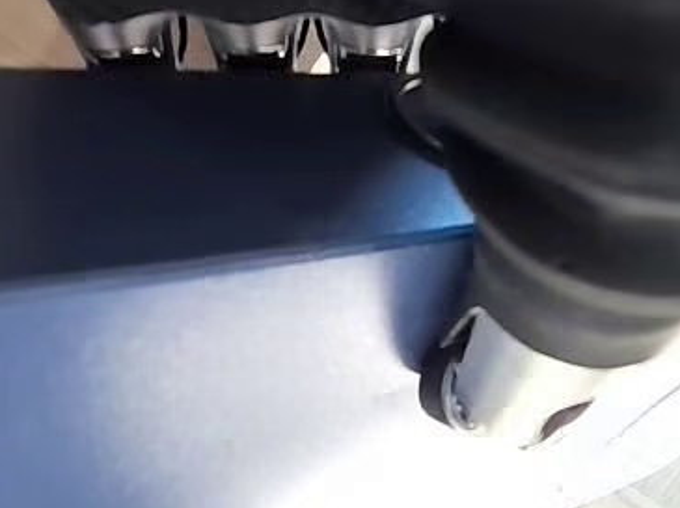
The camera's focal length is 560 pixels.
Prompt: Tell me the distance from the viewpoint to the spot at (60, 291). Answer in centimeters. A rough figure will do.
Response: 6 cm

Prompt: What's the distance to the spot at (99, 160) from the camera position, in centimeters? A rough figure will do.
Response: 8 cm

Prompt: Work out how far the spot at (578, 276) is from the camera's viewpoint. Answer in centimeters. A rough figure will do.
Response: 6 cm

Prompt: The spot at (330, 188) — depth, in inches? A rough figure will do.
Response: 3 in

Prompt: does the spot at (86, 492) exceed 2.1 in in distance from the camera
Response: yep

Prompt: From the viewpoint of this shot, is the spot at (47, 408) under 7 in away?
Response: yep

